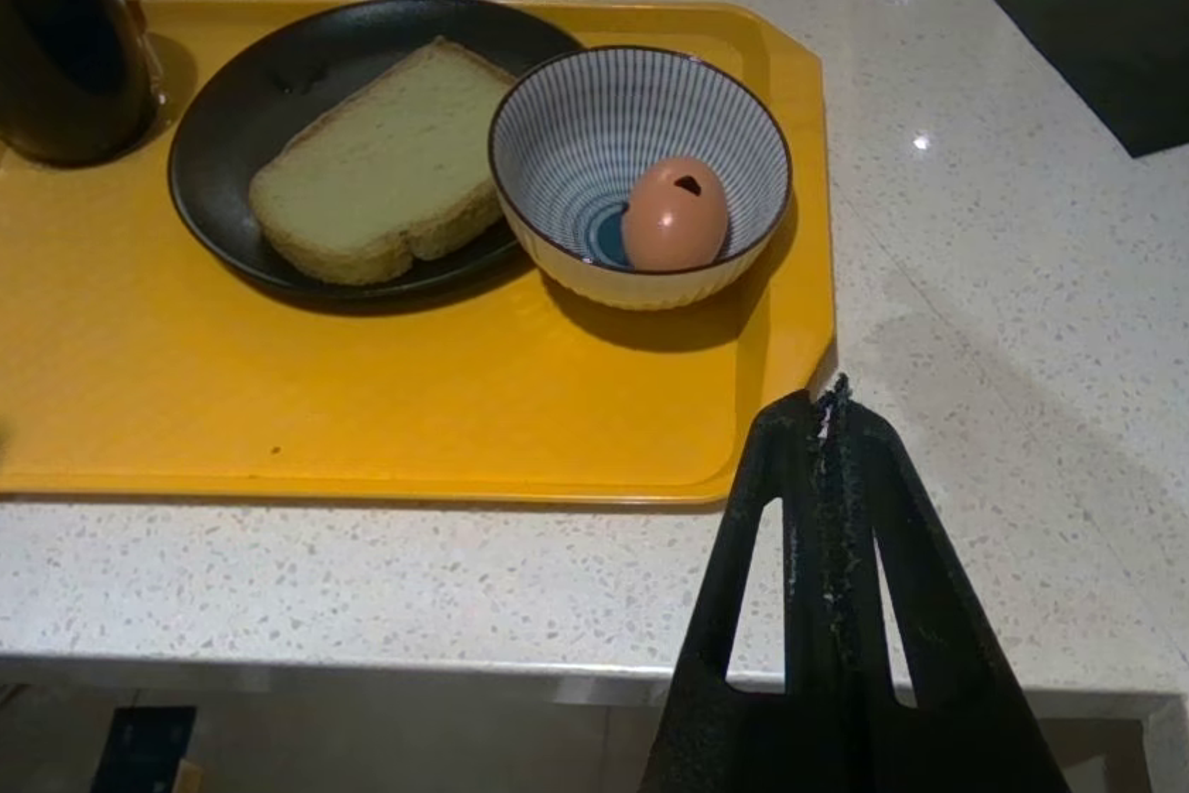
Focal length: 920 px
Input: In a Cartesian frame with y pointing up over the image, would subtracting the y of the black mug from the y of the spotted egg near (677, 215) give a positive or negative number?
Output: Negative.
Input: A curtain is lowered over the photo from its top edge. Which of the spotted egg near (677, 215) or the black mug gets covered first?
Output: The black mug.
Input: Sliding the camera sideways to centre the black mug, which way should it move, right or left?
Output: Left.
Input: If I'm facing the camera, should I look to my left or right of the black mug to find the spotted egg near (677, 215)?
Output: Left.
